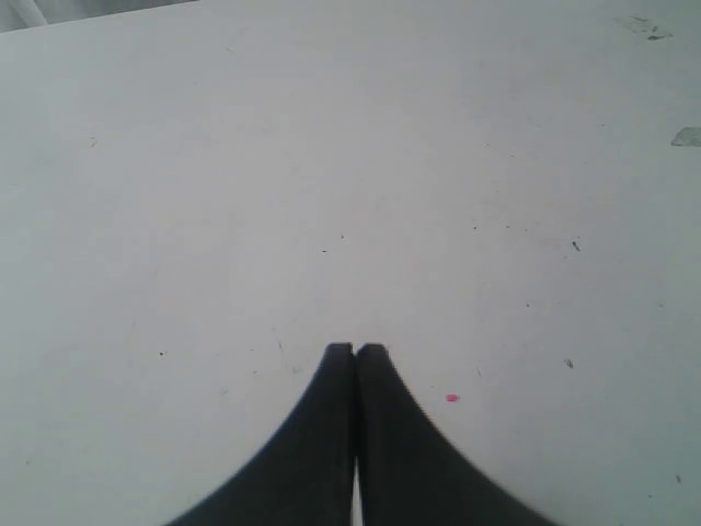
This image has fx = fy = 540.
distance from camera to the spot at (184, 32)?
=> 59.2 cm
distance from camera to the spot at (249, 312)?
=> 29.9 cm
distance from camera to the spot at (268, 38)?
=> 54.3 cm
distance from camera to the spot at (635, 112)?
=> 36.6 cm
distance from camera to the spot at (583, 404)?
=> 23.4 cm
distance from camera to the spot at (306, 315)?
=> 29.1 cm
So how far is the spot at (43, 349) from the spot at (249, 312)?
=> 11.9 cm
